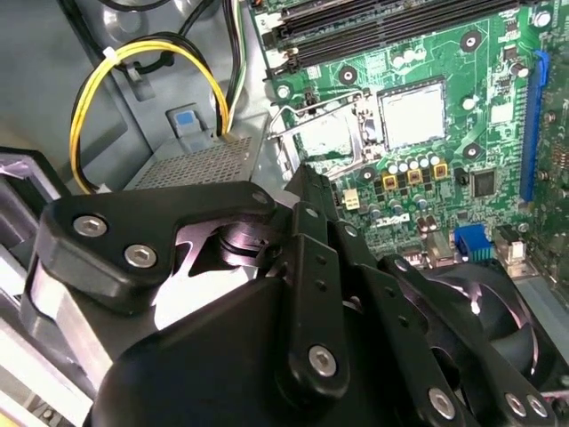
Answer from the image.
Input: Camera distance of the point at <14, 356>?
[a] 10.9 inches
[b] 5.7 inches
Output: [b]
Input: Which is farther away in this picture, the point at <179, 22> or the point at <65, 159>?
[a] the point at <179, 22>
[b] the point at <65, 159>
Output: [a]
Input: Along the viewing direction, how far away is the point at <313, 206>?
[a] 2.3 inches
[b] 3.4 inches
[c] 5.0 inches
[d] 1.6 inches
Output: [c]
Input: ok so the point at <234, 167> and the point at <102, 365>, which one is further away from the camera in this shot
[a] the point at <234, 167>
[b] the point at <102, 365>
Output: [a]
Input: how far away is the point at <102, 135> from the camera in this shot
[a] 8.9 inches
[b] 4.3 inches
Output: [a]
